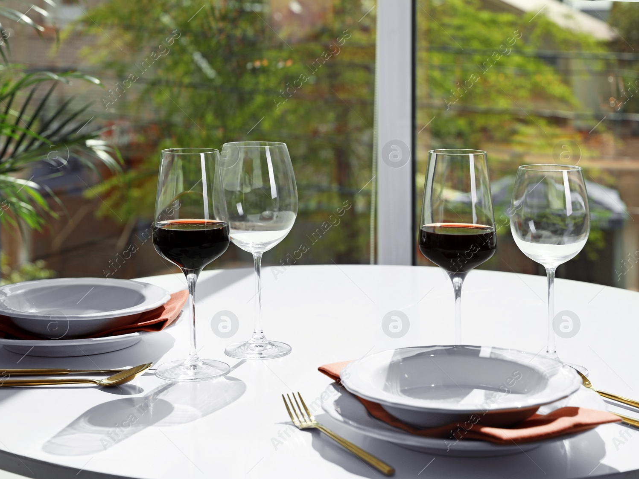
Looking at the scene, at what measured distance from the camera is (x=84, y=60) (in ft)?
13.4

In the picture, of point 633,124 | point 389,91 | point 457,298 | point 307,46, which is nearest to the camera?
point 457,298

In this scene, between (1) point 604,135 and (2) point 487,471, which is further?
(1) point 604,135

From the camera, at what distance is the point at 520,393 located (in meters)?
0.64

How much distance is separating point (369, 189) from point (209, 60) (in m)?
1.27

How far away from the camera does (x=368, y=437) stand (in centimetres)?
61

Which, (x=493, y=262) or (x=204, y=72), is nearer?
(x=493, y=262)

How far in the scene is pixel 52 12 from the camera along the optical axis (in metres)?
3.91

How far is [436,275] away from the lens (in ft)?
4.26

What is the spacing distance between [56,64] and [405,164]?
2614 millimetres

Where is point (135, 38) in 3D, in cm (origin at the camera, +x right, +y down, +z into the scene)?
(-114, -124, 404)

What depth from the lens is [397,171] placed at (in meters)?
2.46

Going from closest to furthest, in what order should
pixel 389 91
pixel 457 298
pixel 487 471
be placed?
pixel 487 471 → pixel 457 298 → pixel 389 91

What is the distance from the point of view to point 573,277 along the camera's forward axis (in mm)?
3285

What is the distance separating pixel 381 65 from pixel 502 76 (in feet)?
4.27

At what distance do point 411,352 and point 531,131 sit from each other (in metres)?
2.87

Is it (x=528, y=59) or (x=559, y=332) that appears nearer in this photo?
(x=559, y=332)

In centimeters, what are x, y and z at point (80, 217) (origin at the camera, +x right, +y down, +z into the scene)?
(-148, -13, 404)

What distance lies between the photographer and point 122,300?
3.23 feet

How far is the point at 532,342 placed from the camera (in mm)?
911

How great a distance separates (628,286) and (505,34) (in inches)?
55.7

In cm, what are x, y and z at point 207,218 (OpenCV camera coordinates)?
(-14, -3, 79)

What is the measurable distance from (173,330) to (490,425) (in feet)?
1.81
